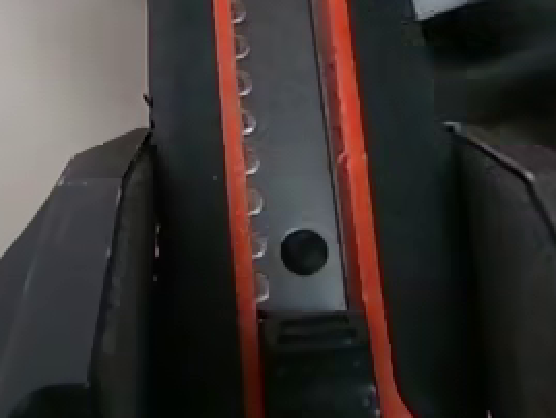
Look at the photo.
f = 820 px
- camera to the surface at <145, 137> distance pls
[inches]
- The surface at <145, 137> sits about 4 inches away.
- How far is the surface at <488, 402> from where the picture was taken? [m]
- Roughly 0.08 metres from the viewpoint.
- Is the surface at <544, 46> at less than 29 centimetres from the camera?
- yes
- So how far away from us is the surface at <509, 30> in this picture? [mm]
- That's 191 millimetres.
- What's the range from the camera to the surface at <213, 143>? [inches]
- 4 inches.
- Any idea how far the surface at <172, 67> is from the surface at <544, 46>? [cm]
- Around 12 centimetres.
